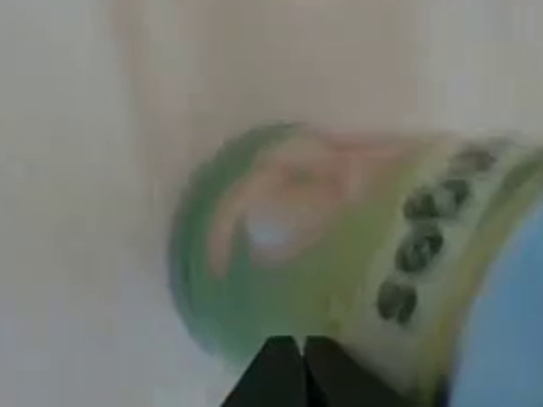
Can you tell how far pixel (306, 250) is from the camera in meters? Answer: Somewhere near 0.131 m.
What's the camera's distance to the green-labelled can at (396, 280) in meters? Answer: 0.111 m or so.
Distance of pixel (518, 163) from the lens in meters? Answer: I'd estimate 0.115 m.
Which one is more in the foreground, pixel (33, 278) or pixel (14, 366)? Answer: Pixel (33, 278) is nearer.
